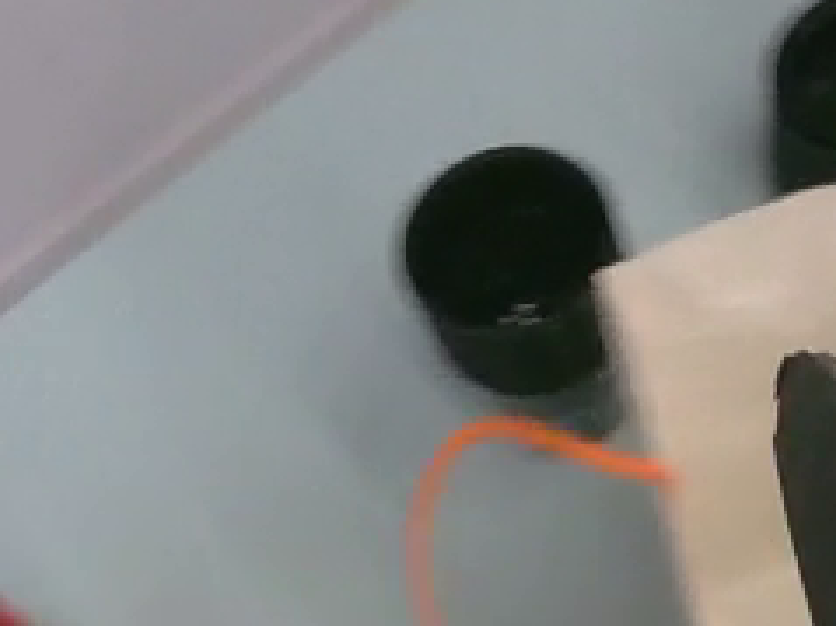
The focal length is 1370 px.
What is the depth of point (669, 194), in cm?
70.8
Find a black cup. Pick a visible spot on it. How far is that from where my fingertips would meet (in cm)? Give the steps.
Where the fingertips would meet: at (373, 379), depth ≈ 14.9 cm
Black cup: at (505, 243), depth ≈ 59.8 cm
Forward = object depth − fingertip depth = 59.8 − 14.9 = 44.9 cm
Right of the fingertips ≈ 5.2 cm
Down from the fingertips ≈ -0.6 cm
Straight-line distance = √(forward² + right² + down²) = √(44.9² + 5.2² + (-0.6)²) = 45.2 cm
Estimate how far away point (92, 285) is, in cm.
78.1
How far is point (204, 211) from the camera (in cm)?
78.9
